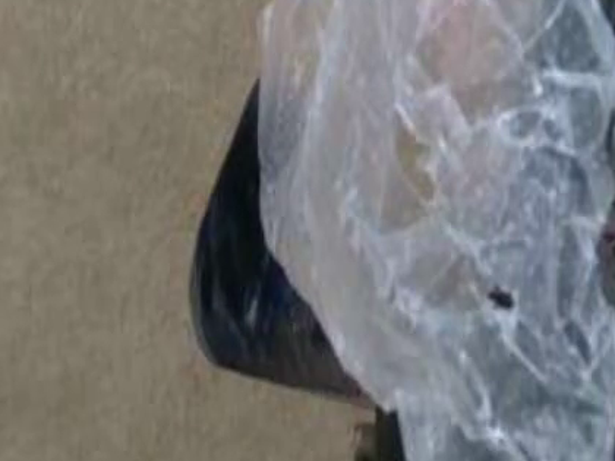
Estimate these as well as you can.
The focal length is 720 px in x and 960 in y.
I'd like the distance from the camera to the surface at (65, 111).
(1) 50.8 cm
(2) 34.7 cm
1

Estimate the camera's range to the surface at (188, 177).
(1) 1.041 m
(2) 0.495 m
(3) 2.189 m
2

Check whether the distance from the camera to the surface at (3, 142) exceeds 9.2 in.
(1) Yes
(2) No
1

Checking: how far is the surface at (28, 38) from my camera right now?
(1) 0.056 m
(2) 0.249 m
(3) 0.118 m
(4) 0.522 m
4

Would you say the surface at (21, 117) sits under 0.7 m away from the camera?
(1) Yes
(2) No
1

